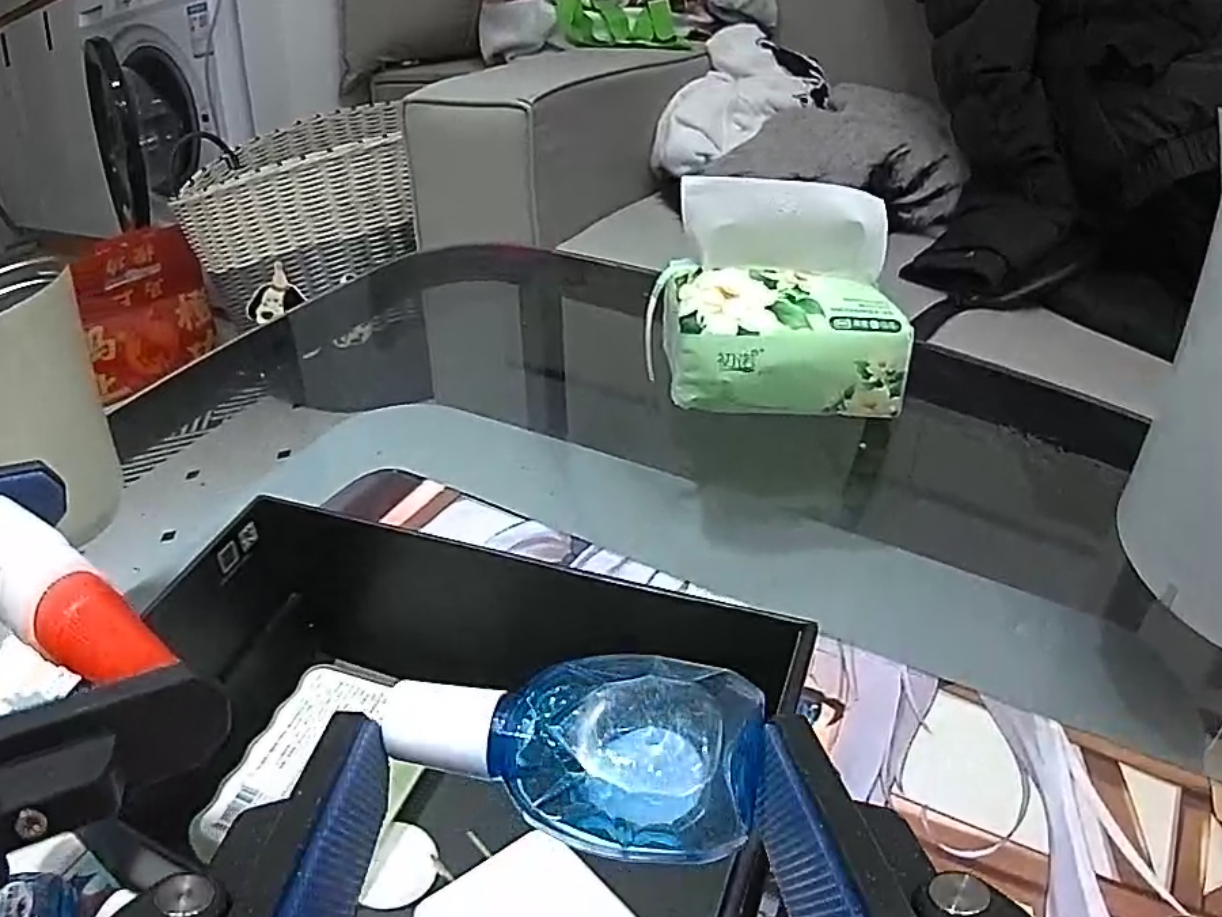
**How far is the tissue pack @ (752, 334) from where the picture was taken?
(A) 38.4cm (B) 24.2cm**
(A) 38.4cm

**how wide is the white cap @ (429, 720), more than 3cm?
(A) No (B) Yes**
(A) No

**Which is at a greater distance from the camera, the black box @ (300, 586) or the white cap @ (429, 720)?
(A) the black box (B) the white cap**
(A) the black box

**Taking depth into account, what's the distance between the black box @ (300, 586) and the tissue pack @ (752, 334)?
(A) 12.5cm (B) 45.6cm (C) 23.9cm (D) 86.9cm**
(C) 23.9cm

